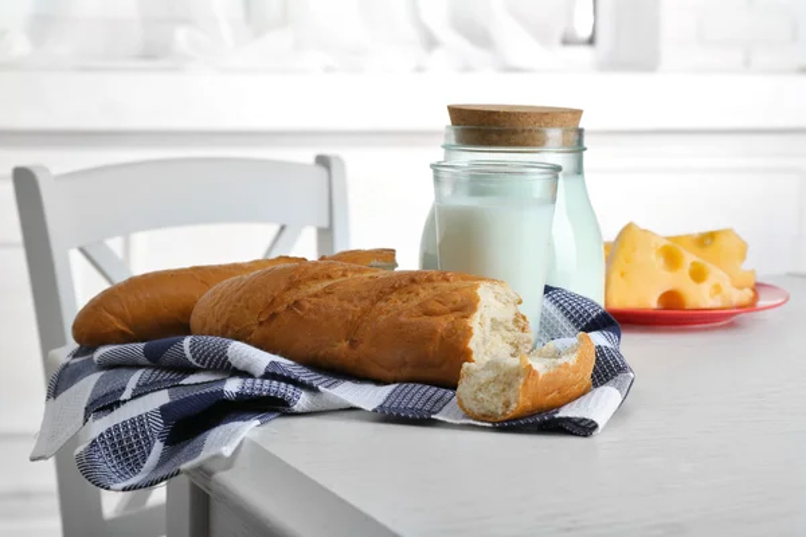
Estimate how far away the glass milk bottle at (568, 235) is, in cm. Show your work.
Edges: (420, 243), (603, 243)
Physical size ≈ 11.9 cm
Size in the image = 603 - 420 = 183 px
Focal length ≈ 1890 px
Distance = focal length × physical size / size in the image = 1890 × 11.9 / 183 = 122.9 cm
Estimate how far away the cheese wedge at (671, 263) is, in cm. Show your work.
Edges: (605, 275), (755, 275)
Physical size ≈ 10.4 cm
Size in the image = 755 - 605 = 150 px
Distance = focal length × physical size / size in the image = 1890 × 10.4 / 150 = 131.0 cm
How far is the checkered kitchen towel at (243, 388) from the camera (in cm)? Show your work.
Edges: (33, 445), (633, 373)
Physical size ≈ 33.1 cm
Size in the image = √((633 - 33)² + (445 - 373)²) = 604 px
Distance = focal length × physical size / size in the image = 1890 × 33.1 / 604 = 103.6 cm
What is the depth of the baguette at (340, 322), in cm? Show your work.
Edges: (194, 305), (533, 337)
Physical size ≈ 19.5 cm
Size in the image = √((533 - 194)² + (337 - 305)²) = 341 px
Distance = focal length × physical size / size in the image = 1890 × 19.5 / 341 = 108.1 cm
